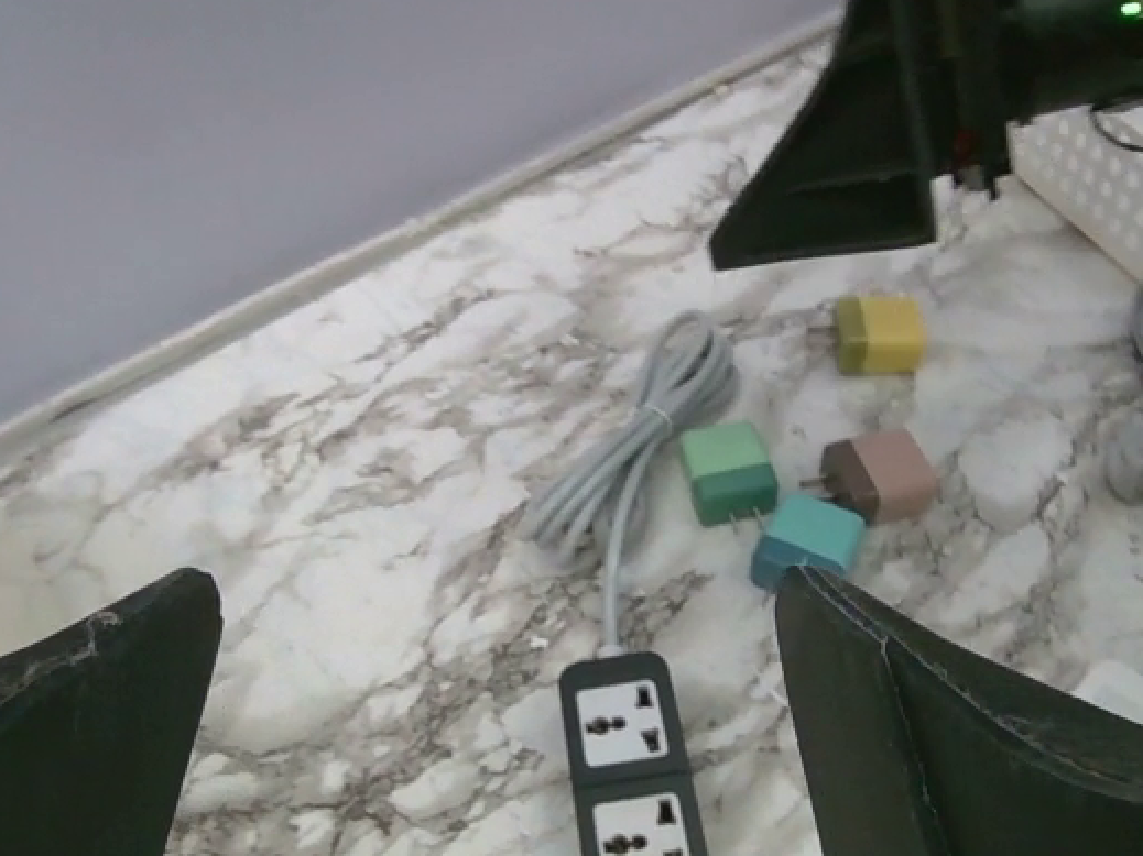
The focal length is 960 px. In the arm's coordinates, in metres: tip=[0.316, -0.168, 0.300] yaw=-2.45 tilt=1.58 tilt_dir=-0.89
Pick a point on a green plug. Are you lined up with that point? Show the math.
Green plug: at (723, 450)
Where the gripper would land if lowered straight down: below the picture
Error right in the picture ≈ 0.072 m
Error up in the picture ≈ 0.240 m
Picture right, in the arm's axes = (cos(yaw), sin(yaw)) = (cos(-2.45), sin(-2.45)) = (-0.770, -0.638)
Picture up, in the arm's axes = (-sin(yaw), cos(yaw)) = (0.638, -0.770)
Move = error right × picture right + error up × picture up = 0.072 × (-0.770, -0.638) + 0.240 × (0.638, -0.770) = (0.098, -0.231) m
Goal = tip + move = (0.316, -0.168) + (0.098, -0.231) = (0.414, -0.399) m
Distance to move = √(0.098² + (-0.231)²) = 0.251 m
Lined up (within 0.02 m)? 0.251 ≥ 0.02, so no
